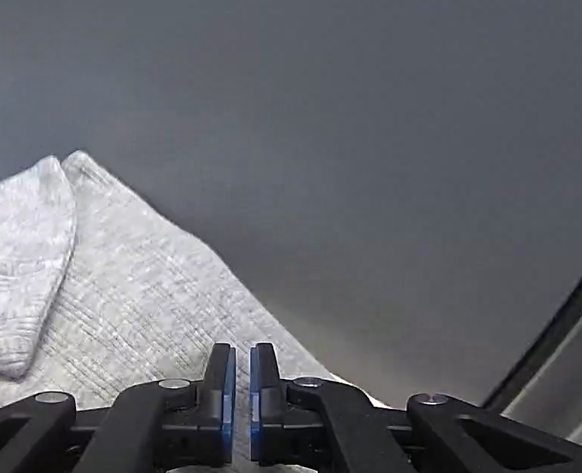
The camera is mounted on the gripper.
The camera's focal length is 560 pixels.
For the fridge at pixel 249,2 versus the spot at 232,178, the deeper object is the spot at 232,178.
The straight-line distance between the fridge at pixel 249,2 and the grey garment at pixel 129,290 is 108 mm.
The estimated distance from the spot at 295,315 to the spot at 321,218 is 46 mm.
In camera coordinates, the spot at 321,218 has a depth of 213 mm.
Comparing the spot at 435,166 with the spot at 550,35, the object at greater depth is the spot at 435,166.
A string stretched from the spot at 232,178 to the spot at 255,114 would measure 29 mm.
